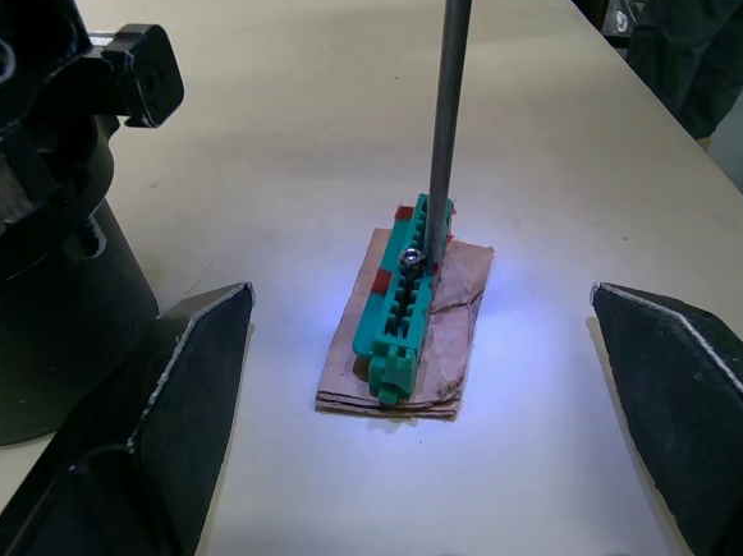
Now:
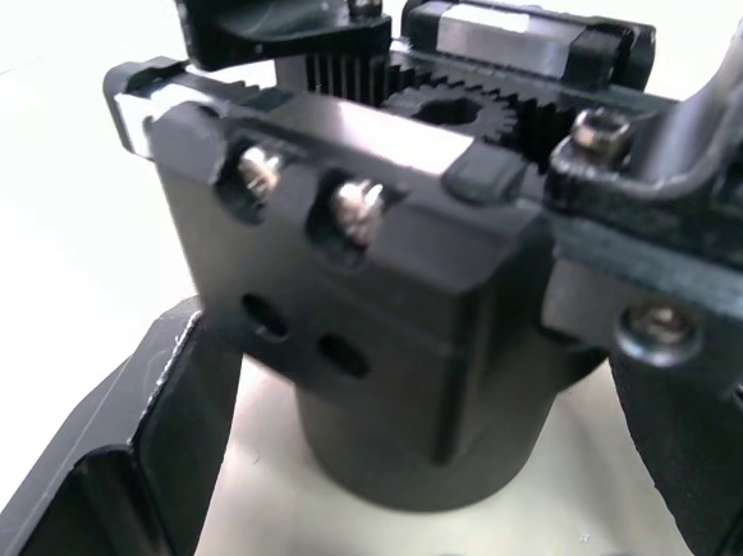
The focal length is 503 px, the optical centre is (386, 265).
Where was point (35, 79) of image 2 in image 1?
out of view
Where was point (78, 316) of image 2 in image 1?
out of view
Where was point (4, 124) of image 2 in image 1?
out of view
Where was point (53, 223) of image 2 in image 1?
out of view
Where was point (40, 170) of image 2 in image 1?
out of view
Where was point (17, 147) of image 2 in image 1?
out of view
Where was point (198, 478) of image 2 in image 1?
on the gripper
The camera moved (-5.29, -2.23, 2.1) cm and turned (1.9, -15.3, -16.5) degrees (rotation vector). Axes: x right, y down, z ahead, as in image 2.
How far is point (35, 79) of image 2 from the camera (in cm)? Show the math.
In image 1: out of view, so can't triangulate
Depth by eye ≈ 20.3 cm
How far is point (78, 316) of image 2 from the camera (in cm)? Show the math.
In image 1: out of view, so can't triangulate
Depth by eye ≈ 11.2 cm
